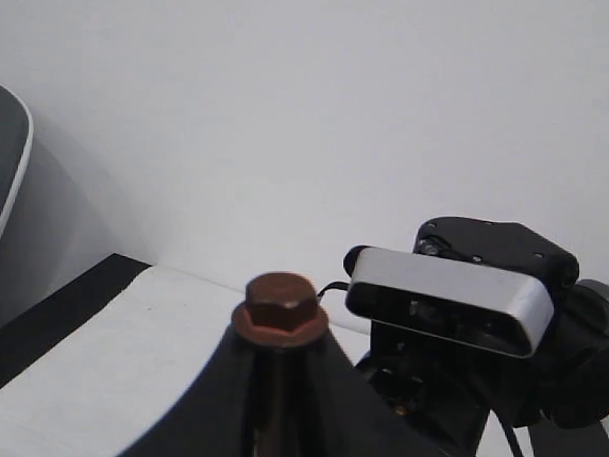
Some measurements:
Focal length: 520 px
Operator: Does the rusty bolt near (282,315) measure wider than 4 cm across?
Robot: No
Operator: Camera-to-rusty bolt near (282,315) range (centimetres)? Roughly is fine.
Robot: Roughly 10 cm
